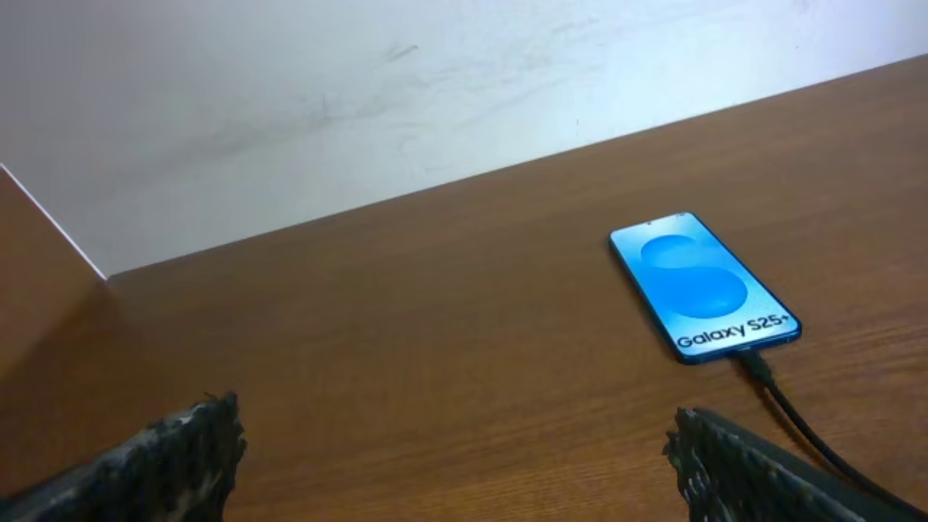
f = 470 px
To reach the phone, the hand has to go right.
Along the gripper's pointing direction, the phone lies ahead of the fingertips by 7.7 inches.
